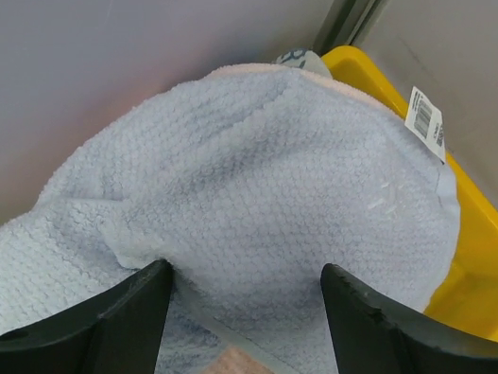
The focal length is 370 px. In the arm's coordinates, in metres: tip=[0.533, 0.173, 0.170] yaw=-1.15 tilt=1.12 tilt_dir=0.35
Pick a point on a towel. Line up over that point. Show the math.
Towel: at (252, 176)
Where the gripper would land: (245, 275)
Error right in the image ≈ 0.003 m
Error up in the image ≈ 0.043 m
Image right, in the arm's axes = (cos(yaw), sin(yaw)) = (cos(-1.15), sin(-1.15)) = (0.408, -0.913)
Image up, in the arm's axes = (-sin(yaw), cos(yaw)) = (0.913, 0.408)
Move = error right · image right + error up · image up = 0.003 · (0.408, -0.913) + 0.043 · (0.913, 0.408) = (0.040, 0.015) m
Target = tip + move = (0.533, 0.173) + (0.040, 0.015) = (0.573, 0.188) m
Length of the move = √(0.040² + 0.015²) = 0.043 m
Lined up before the move (within 0.02 m)? 0.043 ≥ 0.02, so no
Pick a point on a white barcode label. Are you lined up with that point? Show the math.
White barcode label: at (424, 117)
Where the gripper would land: (245, 275)
Error right in the image ≈ 0.109 m
Error up in the image ≈ 0.100 m
Image right, in the arm's axes = (cos(yaw), sin(yaw)) = (cos(-1.15), sin(-1.15)) = (0.408, -0.913)
Image up, in the arm's axes = (-sin(yaw), cos(yaw)) = (0.913, 0.408)
Move = error right · image right + error up · image up = 0.109 · (0.408, -0.913) + 0.100 · (0.913, 0.408) = (0.136, -0.059) m
Target = tip + move = (0.533, 0.173) + (0.136, -0.059) = (0.669, 0.114) m
Length of the move = √(0.136² + (-0.059)²) = 0.148 m
Lined up (within 0.02 m)? 0.148 ≥ 0.02, so no
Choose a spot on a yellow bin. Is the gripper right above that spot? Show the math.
Yellow bin: at (496, 285)
Where the gripper would land: (245, 275)
Error right in the image ≈ 0.225 m
Error up in the image ≈ 0.012 m, ignoring height (the point only appears below the landing spot because of the viewpoint)
Image right, in the arm's axes = (cos(yaw), sin(yaw)) = (cos(-1.15), sin(-1.15)) = (0.408, -0.913)
Image up, in the arm's axes = (-sin(yaw), cos(yaw)) = (0.913, 0.408)
Move = error right · image right + error up · image up = 0.225 · (0.408, -0.913) + 0.012 · (0.913, 0.408) = (0.103, -0.201) m
Target = tip + move = (0.533, 0.173) + (0.103, -0.201) = (0.636, -0.028) m
Length of the move = √(0.103² + (-0.201)²) = 0.226 m
Lined up (within 0.02 m)? 0.226 ≥ 0.02, so no
